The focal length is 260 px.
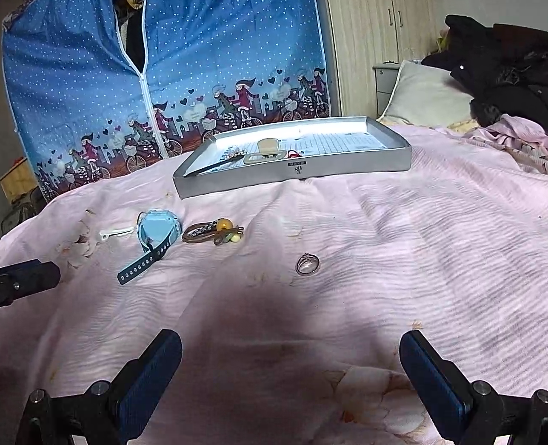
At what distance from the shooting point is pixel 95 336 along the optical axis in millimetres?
163

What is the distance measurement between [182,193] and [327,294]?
0.922ft

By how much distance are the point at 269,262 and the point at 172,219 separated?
16.0 centimetres

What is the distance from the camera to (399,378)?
104mm

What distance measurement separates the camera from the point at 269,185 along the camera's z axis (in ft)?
1.179

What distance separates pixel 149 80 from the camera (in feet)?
2.893

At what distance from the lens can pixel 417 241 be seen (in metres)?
0.208

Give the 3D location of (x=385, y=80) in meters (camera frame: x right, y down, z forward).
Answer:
(0.515, -0.706, 1.047)

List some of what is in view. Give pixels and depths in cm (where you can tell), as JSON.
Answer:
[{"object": "ring", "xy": [307, 264]}, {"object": "tray", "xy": [337, 165], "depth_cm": 34.1}]

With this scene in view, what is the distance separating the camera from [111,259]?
0.947 feet

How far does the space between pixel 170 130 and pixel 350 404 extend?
113.9 centimetres

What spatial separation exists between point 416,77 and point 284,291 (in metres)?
0.895

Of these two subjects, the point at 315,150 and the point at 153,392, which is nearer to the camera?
the point at 153,392

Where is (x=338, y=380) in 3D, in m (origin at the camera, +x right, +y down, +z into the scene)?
(0.034, 0.084, 0.119)

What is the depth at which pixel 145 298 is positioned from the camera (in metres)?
0.190

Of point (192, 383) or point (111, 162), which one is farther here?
point (111, 162)

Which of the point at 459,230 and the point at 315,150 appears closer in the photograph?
the point at 459,230

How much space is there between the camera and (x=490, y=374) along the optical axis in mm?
95
